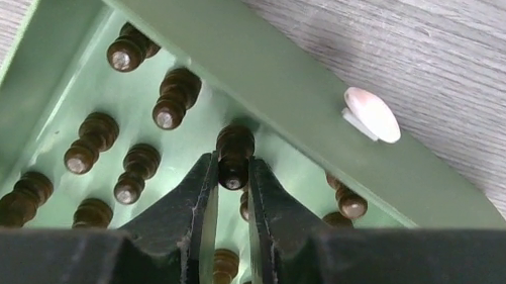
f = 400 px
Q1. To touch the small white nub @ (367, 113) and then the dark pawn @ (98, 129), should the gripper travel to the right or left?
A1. Left

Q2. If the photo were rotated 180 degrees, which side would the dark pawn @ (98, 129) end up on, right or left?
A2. Right

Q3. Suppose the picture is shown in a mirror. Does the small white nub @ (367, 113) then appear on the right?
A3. No

